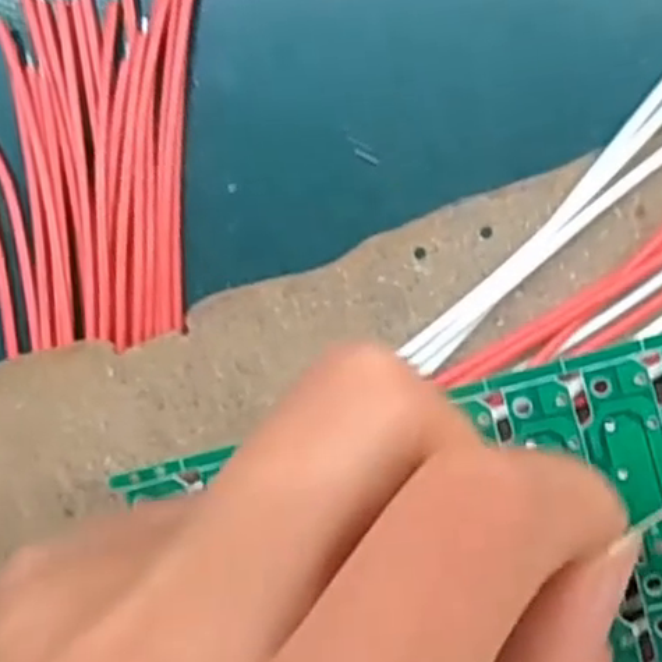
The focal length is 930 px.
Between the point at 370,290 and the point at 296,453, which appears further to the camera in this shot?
the point at 370,290

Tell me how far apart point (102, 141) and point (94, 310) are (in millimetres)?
36

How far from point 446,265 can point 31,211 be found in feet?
0.30

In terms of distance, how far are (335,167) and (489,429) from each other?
0.232 feet

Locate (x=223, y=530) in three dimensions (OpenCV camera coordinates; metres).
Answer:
(-0.011, 0.022, 0.101)

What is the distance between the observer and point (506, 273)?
0.557 feet

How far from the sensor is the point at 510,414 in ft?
0.53

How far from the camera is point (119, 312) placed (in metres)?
0.20

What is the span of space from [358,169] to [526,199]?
4.3 cm

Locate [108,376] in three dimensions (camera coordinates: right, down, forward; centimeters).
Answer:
(-4.2, 0.9, 18.2)

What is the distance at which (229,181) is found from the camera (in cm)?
20.4

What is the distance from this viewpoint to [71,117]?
0.668ft

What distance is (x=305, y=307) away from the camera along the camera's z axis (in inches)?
6.98

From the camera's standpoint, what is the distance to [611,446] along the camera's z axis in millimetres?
158

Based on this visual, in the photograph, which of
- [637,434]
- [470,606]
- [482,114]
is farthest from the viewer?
[482,114]

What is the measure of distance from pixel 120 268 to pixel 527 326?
89mm

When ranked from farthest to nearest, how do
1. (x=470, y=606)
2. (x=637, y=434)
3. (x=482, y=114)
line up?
(x=482, y=114) → (x=637, y=434) → (x=470, y=606)

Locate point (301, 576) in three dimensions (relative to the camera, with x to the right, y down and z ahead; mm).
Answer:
(-3, 26, 98)

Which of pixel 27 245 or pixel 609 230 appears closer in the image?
pixel 609 230

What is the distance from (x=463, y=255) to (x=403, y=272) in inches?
0.46

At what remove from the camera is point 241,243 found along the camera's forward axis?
0.668ft

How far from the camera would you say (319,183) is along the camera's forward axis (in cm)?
20.1

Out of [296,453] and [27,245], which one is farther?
[27,245]
